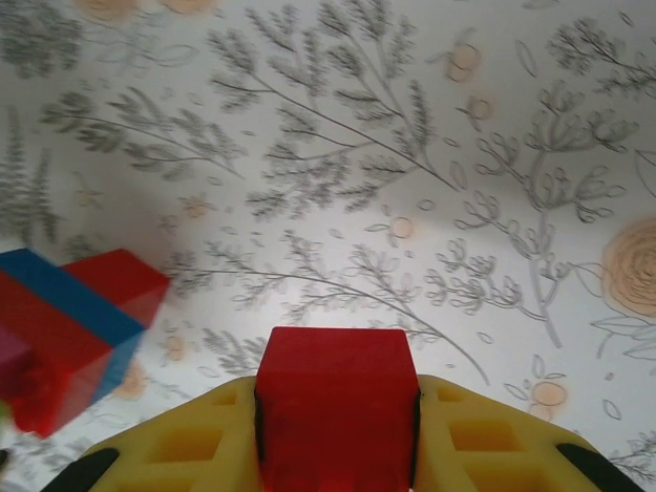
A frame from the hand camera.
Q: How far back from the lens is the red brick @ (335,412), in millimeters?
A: approximately 80 millimeters
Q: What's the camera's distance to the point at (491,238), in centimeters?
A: approximately 16.4 centimeters
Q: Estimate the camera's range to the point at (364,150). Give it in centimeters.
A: approximately 16.9 centimeters
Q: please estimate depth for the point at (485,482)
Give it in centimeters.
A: approximately 5.6 centimeters
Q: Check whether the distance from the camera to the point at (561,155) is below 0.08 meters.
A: nope
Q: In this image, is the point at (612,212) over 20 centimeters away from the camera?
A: nope
